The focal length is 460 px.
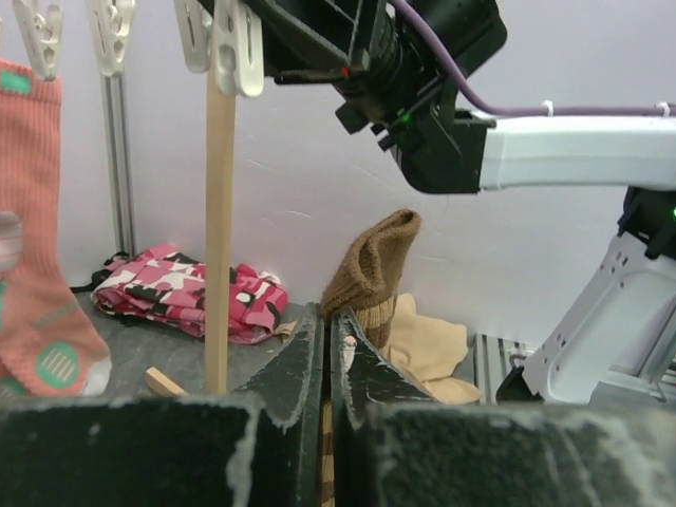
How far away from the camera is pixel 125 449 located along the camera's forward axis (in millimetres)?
31

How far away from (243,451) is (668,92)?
790mm

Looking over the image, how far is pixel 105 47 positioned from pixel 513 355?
76.5 centimetres

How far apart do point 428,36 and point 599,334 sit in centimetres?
33.1

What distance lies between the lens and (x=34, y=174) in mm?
424

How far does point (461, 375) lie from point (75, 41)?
829mm

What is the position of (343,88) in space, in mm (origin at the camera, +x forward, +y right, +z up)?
(320, 4, 116)

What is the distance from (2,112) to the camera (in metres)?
0.39

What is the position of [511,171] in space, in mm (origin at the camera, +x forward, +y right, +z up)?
(362, 137, 65)

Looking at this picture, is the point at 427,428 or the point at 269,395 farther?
the point at 269,395

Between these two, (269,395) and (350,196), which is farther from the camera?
(350,196)

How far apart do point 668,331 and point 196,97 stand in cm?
89.0

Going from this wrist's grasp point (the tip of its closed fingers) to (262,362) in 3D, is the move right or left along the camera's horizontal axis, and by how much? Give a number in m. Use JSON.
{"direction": "left", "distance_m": 0.115}

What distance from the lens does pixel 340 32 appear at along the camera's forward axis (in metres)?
0.24

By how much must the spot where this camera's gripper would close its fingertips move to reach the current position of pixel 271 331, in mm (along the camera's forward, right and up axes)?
(602, -106, -109)

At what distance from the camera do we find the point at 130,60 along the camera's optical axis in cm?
79.9

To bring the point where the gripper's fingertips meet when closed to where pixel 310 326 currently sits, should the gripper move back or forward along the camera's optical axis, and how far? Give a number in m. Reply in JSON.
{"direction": "back", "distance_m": 0.030}

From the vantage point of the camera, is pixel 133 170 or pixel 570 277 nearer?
pixel 570 277

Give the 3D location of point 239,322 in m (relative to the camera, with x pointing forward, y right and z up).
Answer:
(0.736, -0.160, -0.112)

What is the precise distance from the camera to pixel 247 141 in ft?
2.65

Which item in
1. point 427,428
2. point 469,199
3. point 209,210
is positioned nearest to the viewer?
point 427,428

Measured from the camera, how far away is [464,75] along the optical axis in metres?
0.34

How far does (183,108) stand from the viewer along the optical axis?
2.666 ft

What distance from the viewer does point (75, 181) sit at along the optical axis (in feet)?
2.60

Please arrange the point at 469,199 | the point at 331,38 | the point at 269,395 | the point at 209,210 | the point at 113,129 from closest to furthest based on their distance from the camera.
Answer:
the point at 269,395 → the point at 331,38 → the point at 209,210 → the point at 469,199 → the point at 113,129

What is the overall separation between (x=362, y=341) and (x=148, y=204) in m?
0.90

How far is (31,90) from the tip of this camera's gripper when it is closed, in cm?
39.6
